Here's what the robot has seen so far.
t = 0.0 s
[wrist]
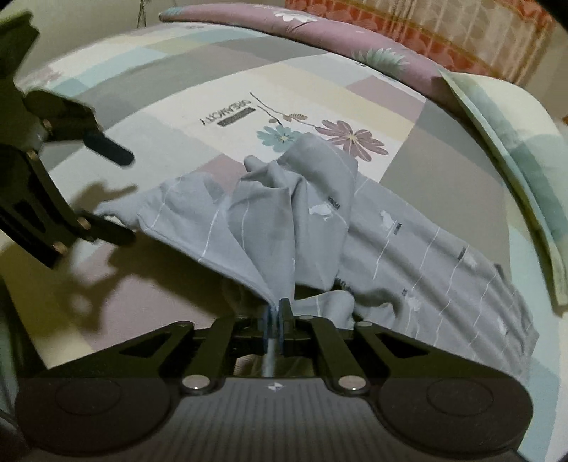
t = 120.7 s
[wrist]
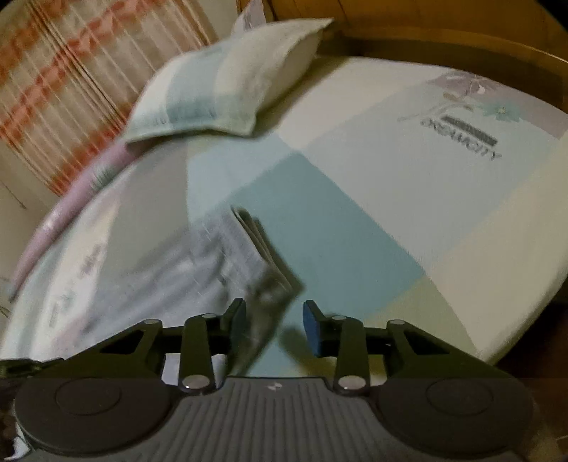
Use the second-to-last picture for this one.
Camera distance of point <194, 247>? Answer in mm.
roughly 145 millimeters
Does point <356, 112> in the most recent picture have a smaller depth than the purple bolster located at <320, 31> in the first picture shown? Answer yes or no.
yes
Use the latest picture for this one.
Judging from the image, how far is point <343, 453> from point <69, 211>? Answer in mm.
roughly 1268 millimeters
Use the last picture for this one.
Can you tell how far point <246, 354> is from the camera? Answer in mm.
roughly 182 millimeters
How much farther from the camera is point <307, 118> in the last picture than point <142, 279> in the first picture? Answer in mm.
200 millimeters
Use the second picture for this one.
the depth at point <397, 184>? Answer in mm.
roughly 210 millimeters
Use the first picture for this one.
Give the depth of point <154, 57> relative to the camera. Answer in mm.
roughly 460 millimeters
